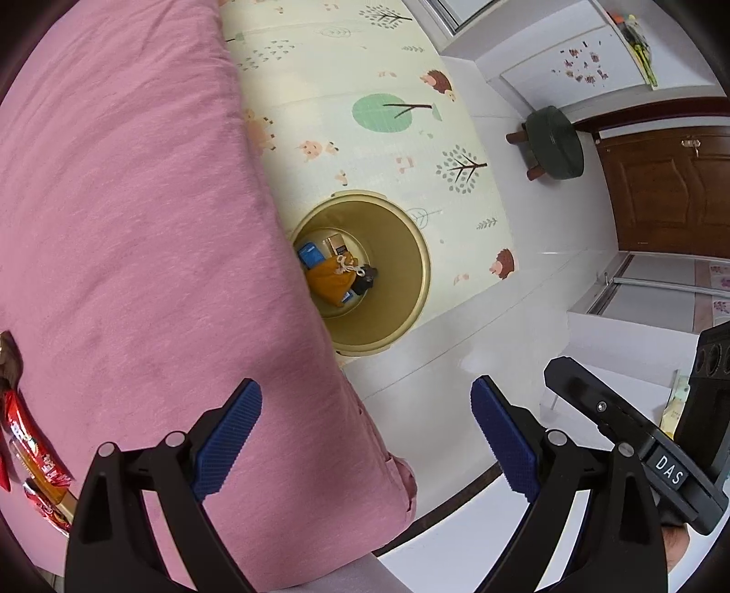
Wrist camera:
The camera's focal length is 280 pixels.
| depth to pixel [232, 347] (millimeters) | 183 |
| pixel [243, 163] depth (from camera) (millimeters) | 184 |
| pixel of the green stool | [555, 142] |
